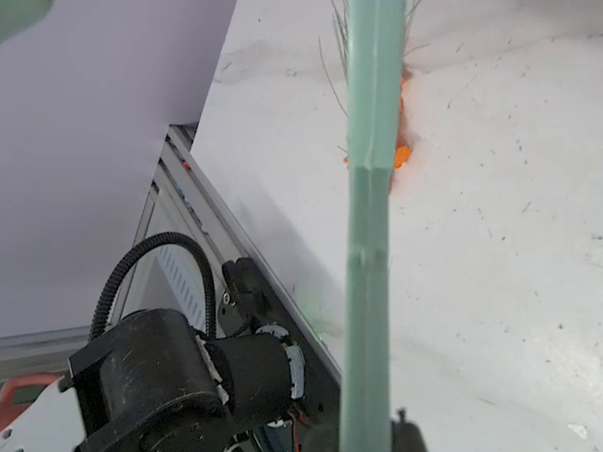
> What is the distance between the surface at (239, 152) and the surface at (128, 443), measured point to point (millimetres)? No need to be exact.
254 millimetres
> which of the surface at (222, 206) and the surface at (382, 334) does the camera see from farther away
the surface at (222, 206)
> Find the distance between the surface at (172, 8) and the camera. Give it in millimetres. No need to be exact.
541 millimetres
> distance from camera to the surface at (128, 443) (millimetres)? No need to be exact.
322 millimetres
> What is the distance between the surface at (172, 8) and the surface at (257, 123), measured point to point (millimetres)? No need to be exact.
173 millimetres
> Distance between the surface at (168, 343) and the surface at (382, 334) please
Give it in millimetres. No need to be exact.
269 millimetres
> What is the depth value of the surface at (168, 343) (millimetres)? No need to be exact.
340 millimetres
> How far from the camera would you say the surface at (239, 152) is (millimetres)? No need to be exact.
496 millimetres
